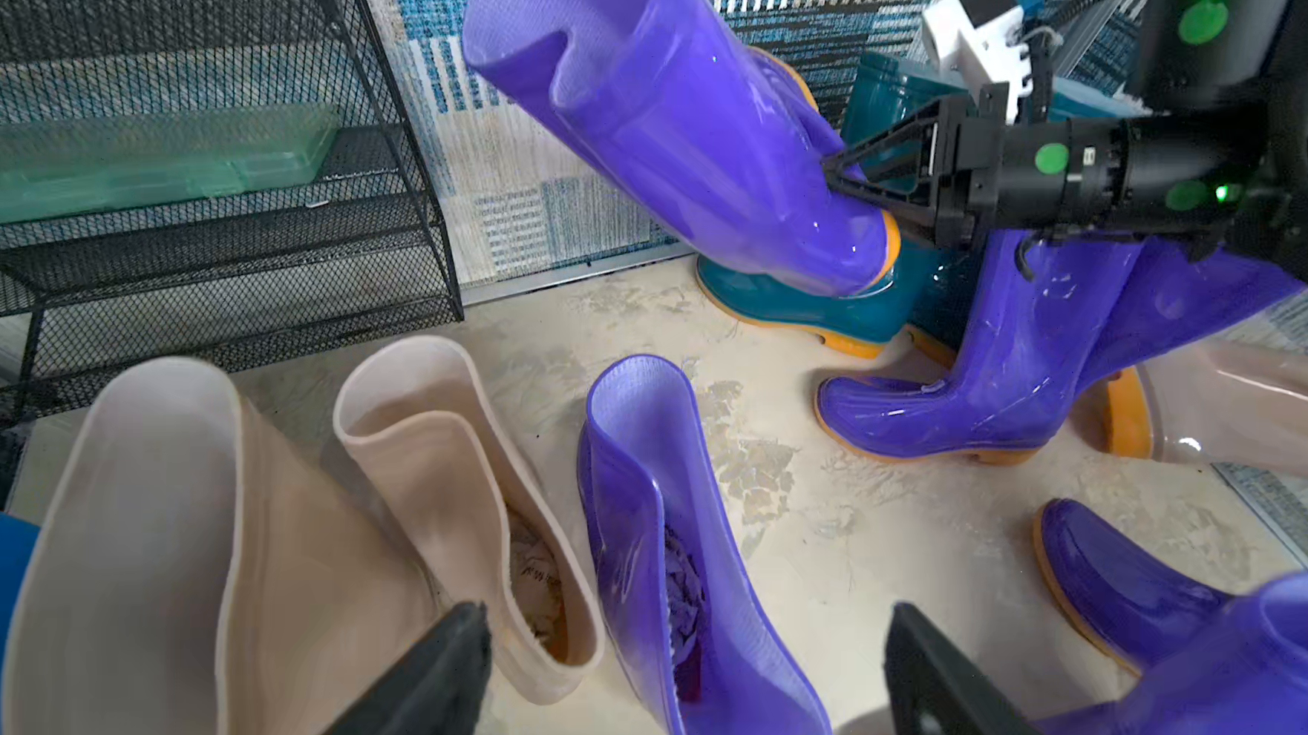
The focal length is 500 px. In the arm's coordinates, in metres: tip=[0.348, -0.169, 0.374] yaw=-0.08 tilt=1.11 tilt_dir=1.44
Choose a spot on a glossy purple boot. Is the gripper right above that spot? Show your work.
Glossy purple boot: at (641, 124)
Where the gripper would land: (636, 715)
Offset right in the picture ~ -0.019 m
Offset up in the picture ~ 0.188 m
Picture right, in the arm's axes = (cos(yaw), sin(yaw)) = (cos(-0.08), sin(-0.08)) = (0.997, -0.080)
Picture up, in the arm's axes = (-sin(yaw), cos(yaw)) = (0.080, 0.997)
Move = offset right * picture right + offset up * picture up = -0.019 * (0.997, -0.080) + 0.188 * (0.080, 0.997) = (-0.004, 0.189) m
Target = tip + move = (0.348, -0.169) + (-0.004, 0.189) = (0.344, 0.020) m
Distance to move = sqrt((-0.004)**2 + 0.189**2) = 0.189 m
Lined up (within 0.02 m)? 0.189 >= 0.02, so no
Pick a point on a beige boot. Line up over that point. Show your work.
Beige boot: at (423, 436)
Where the gripper would land: (636, 715)
Offset right in the picture ~ -0.104 m
Offset up in the picture ~ 0.084 m
Picture right, in the arm's axes = (cos(yaw), sin(yaw)) = (cos(-0.08), sin(-0.08)) = (0.997, -0.080)
Picture up, in the arm's axes = (-sin(yaw), cos(yaw)) = (0.080, 0.997)
Move = offset right * picture right + offset up * picture up = -0.104 * (0.997, -0.080) + 0.084 * (0.080, 0.997) = (-0.097, 0.092) m
Target = tip + move = (0.348, -0.169) + (-0.097, 0.092) = (0.251, -0.077) m
Distance to move = sqrt((-0.097)**2 + 0.092**2) = 0.134 m
Lined up already (within 0.02 m)? 0.134 >= 0.02, so no
